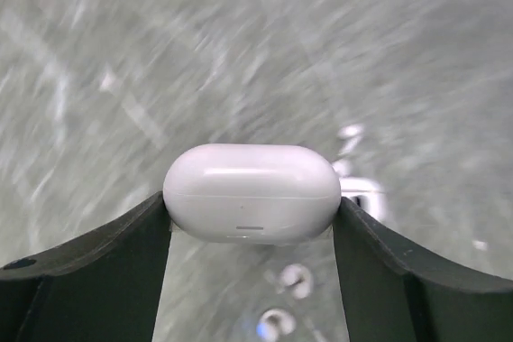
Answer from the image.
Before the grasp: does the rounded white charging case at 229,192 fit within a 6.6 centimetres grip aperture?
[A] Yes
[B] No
[A]
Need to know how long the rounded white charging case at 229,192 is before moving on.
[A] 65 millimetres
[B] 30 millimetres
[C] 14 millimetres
[A]
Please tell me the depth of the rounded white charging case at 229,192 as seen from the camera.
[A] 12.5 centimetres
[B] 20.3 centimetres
[A]
